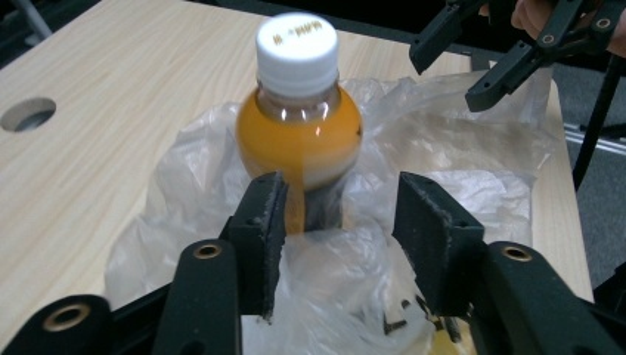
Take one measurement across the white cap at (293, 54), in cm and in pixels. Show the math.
Real size ≈ 2.8 cm
Edges: (257, 54), (337, 54)
Size in pixels = 337 - 257 = 80 px
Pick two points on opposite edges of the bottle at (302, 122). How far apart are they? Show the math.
Real size ≈ 5.4 cm
Edges: (236, 122), (360, 122)
Size in pixels = 360 - 236 = 124 px
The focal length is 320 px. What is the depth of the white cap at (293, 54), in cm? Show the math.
Distance = focal length × real size / size in pixels = 320 × 2.8 / 80 = 11.2 cm
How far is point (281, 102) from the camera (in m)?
0.12
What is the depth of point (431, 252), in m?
0.08
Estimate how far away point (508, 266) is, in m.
0.06
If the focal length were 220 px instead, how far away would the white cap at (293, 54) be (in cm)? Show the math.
Distance = focal length × real size / size in pixels = 220 × 2.8 / 80 = 7.7 cm
